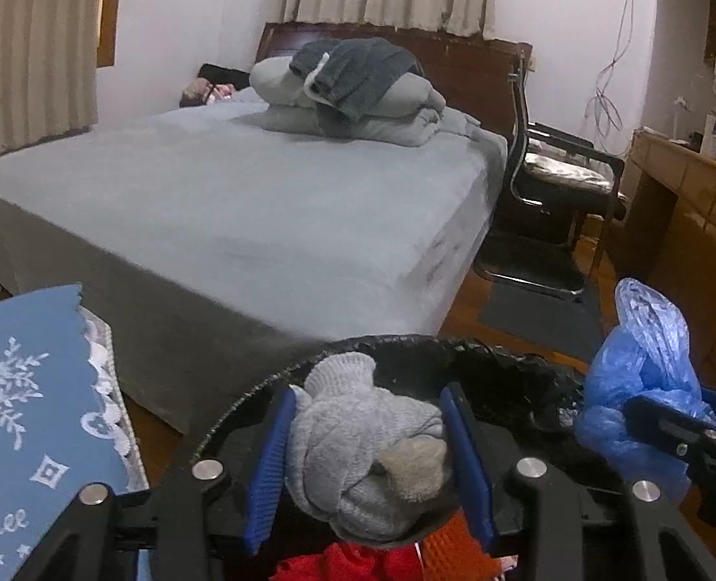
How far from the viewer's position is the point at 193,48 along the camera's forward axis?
2.36m

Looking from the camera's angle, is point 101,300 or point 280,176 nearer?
point 101,300

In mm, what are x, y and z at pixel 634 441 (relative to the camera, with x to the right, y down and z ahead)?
(119, 66, 132)

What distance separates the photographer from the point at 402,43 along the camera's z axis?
6.708 ft

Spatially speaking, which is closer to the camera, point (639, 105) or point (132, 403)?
point (132, 403)

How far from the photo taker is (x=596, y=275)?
1.73 metres

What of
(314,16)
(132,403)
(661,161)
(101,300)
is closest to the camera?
(101,300)

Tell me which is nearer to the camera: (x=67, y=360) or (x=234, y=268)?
(x=67, y=360)

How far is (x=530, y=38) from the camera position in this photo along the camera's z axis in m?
1.79

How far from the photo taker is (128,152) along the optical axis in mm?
1102

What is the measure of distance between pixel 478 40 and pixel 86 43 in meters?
2.23

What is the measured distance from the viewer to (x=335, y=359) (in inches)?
5.17

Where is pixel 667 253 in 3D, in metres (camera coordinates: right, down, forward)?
(1.225, -0.146, 1.222)

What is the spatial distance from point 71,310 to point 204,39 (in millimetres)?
2926

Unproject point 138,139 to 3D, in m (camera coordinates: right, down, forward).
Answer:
(-0.837, -0.574, 1.269)

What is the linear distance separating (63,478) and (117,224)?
592mm

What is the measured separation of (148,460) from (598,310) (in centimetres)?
164.9

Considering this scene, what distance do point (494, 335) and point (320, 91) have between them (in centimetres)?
102.8

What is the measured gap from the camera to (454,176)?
1.11m

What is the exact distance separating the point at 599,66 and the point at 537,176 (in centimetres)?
115.5

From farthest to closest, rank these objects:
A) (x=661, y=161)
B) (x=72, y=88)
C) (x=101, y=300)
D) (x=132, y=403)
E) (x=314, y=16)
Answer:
(x=314, y=16), (x=72, y=88), (x=661, y=161), (x=132, y=403), (x=101, y=300)

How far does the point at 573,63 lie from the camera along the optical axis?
175.7 cm

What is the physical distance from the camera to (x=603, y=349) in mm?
165
